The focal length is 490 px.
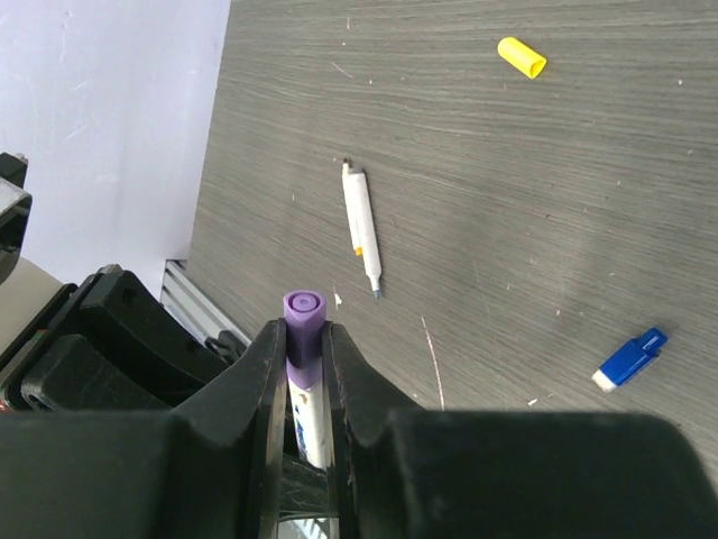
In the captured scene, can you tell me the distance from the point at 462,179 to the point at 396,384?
16.4 centimetres

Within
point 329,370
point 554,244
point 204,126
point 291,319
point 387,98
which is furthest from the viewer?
point 204,126

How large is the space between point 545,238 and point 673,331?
3.21 inches

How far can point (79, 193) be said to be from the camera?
605mm

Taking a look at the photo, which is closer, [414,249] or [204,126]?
[414,249]

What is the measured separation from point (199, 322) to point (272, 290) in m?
0.18

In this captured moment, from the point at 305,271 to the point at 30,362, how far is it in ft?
1.11

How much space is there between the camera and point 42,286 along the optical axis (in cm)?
16.5

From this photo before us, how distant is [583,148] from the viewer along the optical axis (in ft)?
0.94

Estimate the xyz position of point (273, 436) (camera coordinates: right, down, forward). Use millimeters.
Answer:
(-17, 32, 92)

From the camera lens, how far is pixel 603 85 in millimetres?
277

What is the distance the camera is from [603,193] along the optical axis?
0.28m

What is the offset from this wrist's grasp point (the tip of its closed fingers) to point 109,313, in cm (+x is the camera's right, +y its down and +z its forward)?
(-6.9, -0.5, 1.1)

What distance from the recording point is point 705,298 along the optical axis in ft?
0.80

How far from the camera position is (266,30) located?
0.53m

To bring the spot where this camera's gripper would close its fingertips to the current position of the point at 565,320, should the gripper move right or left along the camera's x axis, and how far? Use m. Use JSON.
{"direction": "right", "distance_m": 0.136}

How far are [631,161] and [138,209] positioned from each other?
605mm

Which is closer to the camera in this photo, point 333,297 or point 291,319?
point 291,319

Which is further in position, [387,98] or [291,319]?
[387,98]

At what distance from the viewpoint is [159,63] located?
0.61m

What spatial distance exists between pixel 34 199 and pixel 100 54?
0.20m

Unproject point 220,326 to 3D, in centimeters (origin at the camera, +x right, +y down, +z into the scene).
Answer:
(-17.5, 7.2, 59.9)

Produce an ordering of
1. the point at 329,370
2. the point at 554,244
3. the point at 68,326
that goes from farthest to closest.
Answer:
the point at 554,244
the point at 68,326
the point at 329,370

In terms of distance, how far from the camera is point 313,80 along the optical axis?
1.526ft

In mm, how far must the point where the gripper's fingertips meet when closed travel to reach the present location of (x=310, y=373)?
12

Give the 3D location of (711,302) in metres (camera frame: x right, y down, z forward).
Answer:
(0.165, 0.016, 0.242)

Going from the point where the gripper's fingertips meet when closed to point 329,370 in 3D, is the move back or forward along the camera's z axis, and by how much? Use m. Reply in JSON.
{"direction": "back", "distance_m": 0.044}
